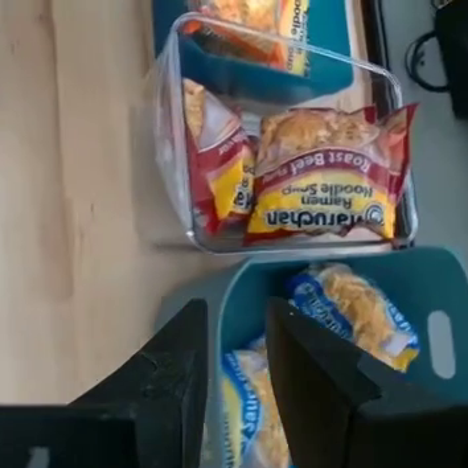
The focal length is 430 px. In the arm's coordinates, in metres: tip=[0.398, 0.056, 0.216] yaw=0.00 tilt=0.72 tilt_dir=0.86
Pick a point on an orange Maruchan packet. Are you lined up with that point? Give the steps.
Orange Maruchan packet: pixel (217, 138)
Going straight down, the gripper lands at: (55, 312)
Gap right in the image ≈ 0.084 m
Gap up in the image ≈ 0.119 m
Image right, in the arm's axes = (cos(yaw), sin(yaw)) = (cos(0.00), sin(0.00)) = (1.000, 0.000)
Image up, in the arm's axes = (-sin(yaw), cos(yaw)) = (0.000, 1.000)
Move = gap right × image right + gap up × image up = 0.084 × (1.000, 0.000) + 0.119 × (0.000, 1.000) = (0.084, 0.119) m
Target = tip + move = (0.398, 0.056) + (0.084, 0.119) = (0.482, 0.175) m
Distance to move = √(0.084² + 0.119²) = 0.146 m
Lined up (within 0.02 m)? 0.146 ≥ 0.02, so no
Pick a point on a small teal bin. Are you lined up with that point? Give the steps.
Small teal bin: pixel (419, 275)
Going straight down, the gripper lands at: (55, 312)
Gap right in the image ≈ 0.309 m
Gap up in the image ≈ 0.035 m
Image right, in the arm's axes = (cos(yaw), sin(yaw)) = (cos(0.00), sin(0.00)) = (1.000, 0.000)
Image up, in the arm's axes = (-sin(yaw), cos(yaw)) = (0.000, 1.000)
Move = gap right × image right + gap up × image up = 0.309 × (1.000, 0.000) + 0.035 × (0.000, 1.000) = (0.309, 0.035) m
Target = tip + move = (0.398, 0.056) + (0.309, 0.035) = (0.707, 0.091) m
Distance to move = √(0.309² + 0.035²) = 0.311 m
Lined up (within 0.02 m)? 0.311 ≥ 0.02, so no
